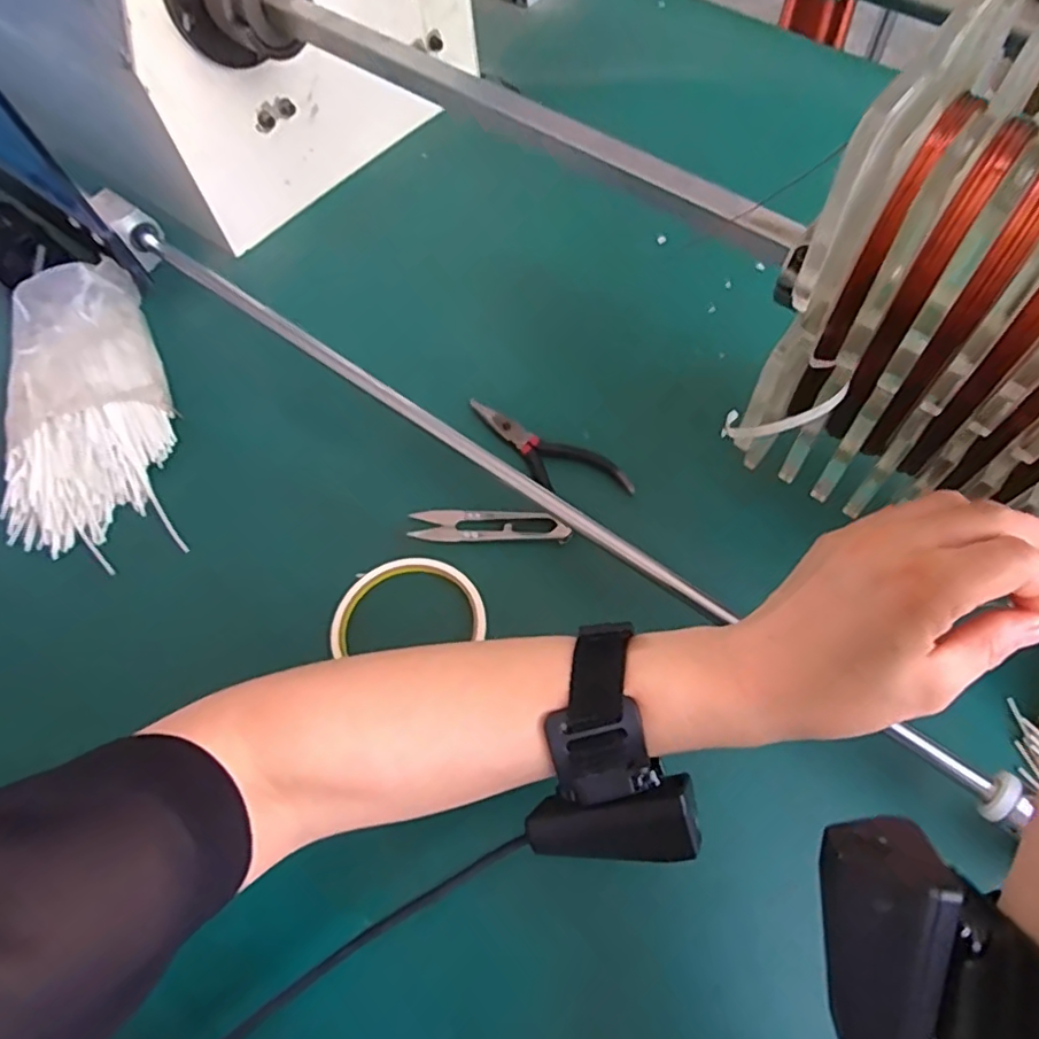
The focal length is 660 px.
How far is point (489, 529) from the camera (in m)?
0.413
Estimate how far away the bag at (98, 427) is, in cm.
44.4
